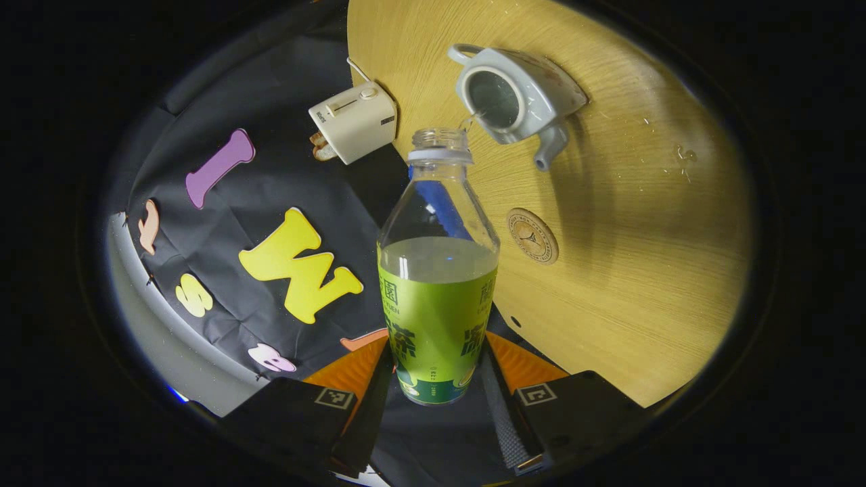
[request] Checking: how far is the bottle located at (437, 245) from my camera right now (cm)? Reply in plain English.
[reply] The bottle located at (437, 245) lies at roughly 8.4 cm from the camera.
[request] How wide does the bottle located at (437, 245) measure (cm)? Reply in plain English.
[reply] The bottle located at (437, 245) measures 5.1 cm across.
